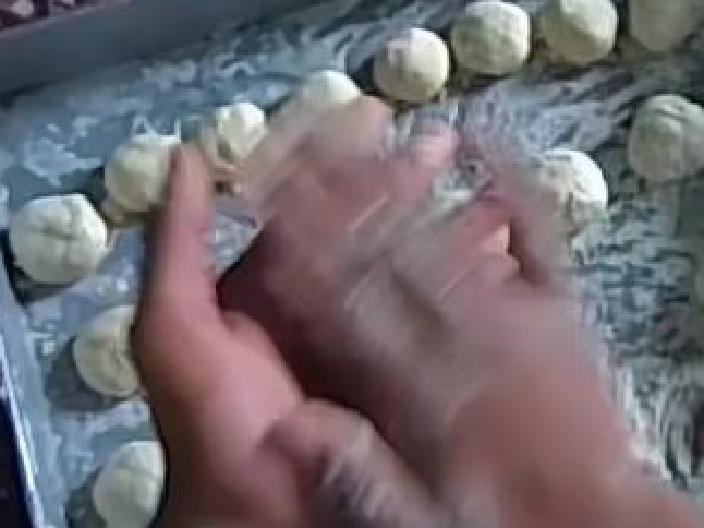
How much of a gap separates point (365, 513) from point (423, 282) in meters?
0.073

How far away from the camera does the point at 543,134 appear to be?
714 mm

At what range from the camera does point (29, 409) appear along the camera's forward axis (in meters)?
0.659

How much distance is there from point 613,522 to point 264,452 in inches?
4.34

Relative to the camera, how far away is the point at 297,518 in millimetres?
344

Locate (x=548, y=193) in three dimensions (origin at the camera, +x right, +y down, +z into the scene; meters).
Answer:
(0.108, -0.039, 0.671)

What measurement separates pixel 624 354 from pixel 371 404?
35.0cm

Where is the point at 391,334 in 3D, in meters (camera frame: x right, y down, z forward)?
(0.012, 0.021, 0.356)

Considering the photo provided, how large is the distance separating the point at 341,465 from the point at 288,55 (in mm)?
439

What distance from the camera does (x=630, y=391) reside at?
0.663 meters

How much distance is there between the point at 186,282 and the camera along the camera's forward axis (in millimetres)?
352

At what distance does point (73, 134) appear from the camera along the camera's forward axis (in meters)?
0.727

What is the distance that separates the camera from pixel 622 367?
26.29 inches

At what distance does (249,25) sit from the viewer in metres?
0.738

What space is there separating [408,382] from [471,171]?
14.49 inches

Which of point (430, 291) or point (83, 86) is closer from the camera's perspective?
point (430, 291)

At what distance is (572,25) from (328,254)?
392 millimetres

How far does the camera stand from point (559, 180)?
0.674 m

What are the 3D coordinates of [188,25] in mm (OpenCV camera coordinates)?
(-95, -139, 738)
